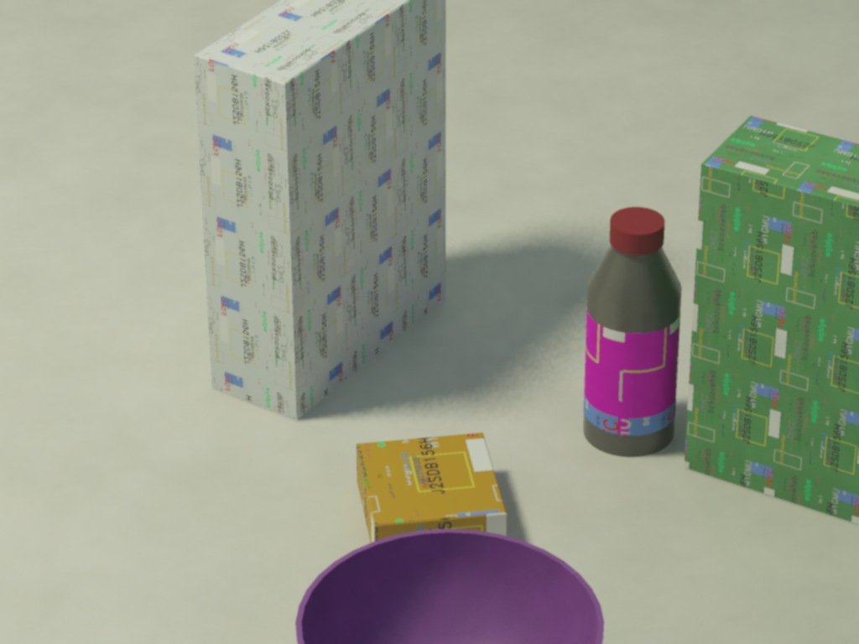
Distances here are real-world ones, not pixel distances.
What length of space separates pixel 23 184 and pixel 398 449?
42.4 centimetres

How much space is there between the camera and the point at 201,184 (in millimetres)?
1585

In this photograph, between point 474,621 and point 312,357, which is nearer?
point 474,621

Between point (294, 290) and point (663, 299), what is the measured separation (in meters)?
0.207

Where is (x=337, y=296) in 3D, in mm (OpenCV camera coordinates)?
(-53, -15, 1629)

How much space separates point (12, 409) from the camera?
164.3cm

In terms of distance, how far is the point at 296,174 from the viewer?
61.05 inches

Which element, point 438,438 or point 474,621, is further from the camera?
point 438,438

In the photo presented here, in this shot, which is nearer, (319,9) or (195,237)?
(319,9)

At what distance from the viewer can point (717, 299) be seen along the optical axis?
1.522m

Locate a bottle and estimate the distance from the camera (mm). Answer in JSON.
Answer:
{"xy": [632, 340], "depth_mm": 1558}

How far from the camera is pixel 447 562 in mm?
1443

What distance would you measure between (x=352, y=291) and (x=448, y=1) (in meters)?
0.500

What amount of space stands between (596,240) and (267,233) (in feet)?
0.983

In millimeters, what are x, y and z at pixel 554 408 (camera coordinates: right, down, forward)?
(73, 50, 1642)

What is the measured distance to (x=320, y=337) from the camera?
162.6 cm

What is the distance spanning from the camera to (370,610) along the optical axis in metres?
1.434

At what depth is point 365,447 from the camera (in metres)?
1.563
